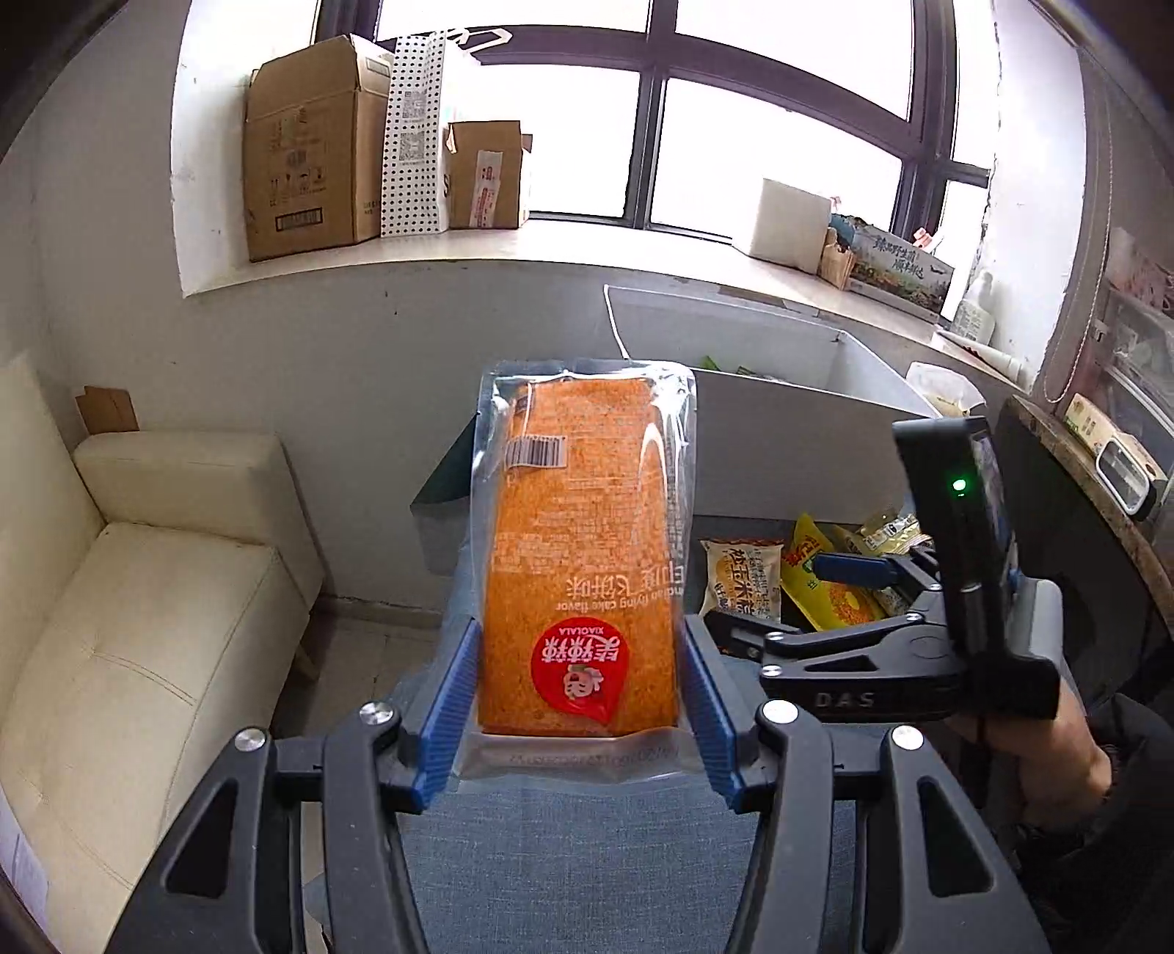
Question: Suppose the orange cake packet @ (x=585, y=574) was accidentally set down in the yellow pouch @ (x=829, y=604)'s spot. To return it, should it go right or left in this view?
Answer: left

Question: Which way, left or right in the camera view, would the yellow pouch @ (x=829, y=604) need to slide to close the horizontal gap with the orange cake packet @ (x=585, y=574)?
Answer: left

